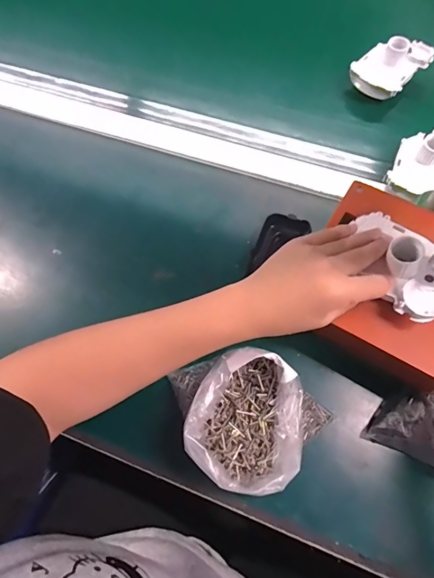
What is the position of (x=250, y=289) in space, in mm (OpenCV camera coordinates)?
(27, 0, 317)

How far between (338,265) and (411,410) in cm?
15.5

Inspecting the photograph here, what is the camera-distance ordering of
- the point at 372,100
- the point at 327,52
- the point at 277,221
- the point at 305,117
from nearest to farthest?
the point at 277,221
the point at 372,100
the point at 327,52
the point at 305,117

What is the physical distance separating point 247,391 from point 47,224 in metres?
0.304

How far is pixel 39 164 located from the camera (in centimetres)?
51.4

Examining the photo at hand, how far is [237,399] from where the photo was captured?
1.167ft

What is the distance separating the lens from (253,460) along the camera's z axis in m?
0.336

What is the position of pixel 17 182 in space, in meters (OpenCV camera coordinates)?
(-0.256, -0.136, 0.503)

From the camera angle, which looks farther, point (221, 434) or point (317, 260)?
point (221, 434)

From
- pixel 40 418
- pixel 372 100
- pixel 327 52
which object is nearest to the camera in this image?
pixel 40 418

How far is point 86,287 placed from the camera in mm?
451

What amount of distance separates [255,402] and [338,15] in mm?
853

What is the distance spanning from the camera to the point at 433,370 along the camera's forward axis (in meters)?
0.326

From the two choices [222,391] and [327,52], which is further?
[327,52]

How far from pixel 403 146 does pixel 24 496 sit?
1.665 feet

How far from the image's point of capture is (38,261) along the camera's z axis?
455 mm

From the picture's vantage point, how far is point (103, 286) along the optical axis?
1.489 ft

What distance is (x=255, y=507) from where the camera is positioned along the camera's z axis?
1.164 ft

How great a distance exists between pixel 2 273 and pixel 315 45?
82.6 centimetres

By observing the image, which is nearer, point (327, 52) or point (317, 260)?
point (317, 260)

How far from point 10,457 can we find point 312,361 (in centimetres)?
27.7

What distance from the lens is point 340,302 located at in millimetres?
299

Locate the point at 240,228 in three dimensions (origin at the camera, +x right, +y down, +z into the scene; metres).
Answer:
(0.029, -0.073, 0.481)
